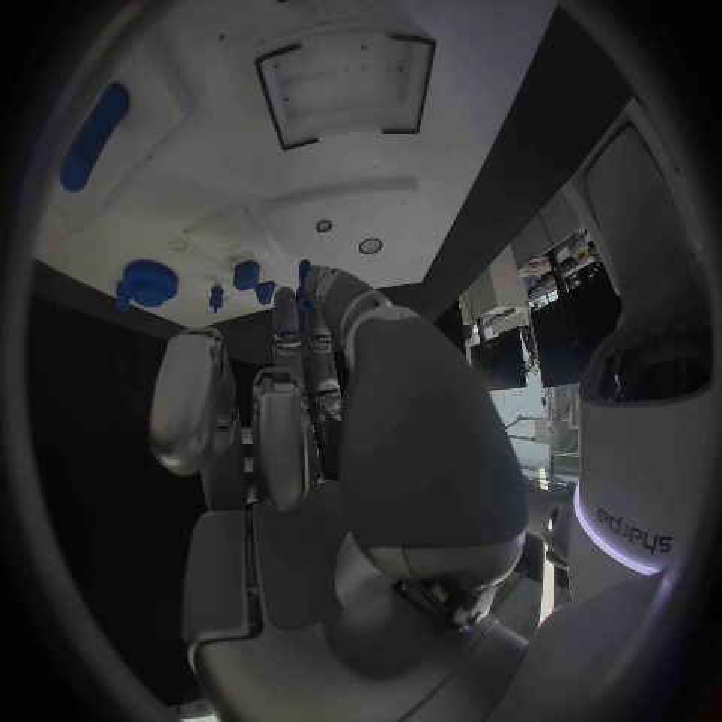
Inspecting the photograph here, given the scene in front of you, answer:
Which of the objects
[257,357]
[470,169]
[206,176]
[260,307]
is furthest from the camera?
[257,357]

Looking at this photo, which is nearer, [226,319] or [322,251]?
[322,251]

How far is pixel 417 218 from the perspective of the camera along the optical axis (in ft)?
0.523

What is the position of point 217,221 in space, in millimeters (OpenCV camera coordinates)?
(-105, -82, 118)

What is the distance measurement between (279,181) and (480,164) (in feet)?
0.468

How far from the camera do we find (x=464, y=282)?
30.9 centimetres

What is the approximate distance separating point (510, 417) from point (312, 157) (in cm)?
441.2

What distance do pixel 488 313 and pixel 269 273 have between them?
1.746m

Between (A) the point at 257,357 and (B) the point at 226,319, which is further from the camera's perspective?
(A) the point at 257,357

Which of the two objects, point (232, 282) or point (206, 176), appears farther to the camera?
point (232, 282)

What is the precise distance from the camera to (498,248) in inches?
8.55

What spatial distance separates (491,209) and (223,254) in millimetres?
253

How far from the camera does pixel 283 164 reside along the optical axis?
98 mm

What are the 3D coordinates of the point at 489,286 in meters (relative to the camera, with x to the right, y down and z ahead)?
(1.057, -0.458, 1.388)

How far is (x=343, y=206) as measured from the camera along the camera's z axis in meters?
0.133

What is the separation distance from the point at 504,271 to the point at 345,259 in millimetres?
1779

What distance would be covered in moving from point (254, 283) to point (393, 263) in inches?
6.01

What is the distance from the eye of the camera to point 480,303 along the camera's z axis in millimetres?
1485

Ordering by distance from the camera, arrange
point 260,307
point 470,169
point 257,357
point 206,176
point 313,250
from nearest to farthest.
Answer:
point 206,176 < point 470,169 < point 313,250 < point 260,307 < point 257,357

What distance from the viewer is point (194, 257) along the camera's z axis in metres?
0.142

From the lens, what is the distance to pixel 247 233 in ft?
0.456

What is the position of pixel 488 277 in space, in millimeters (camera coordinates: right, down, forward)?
(1044, -515, 1381)

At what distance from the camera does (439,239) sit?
19.4 centimetres
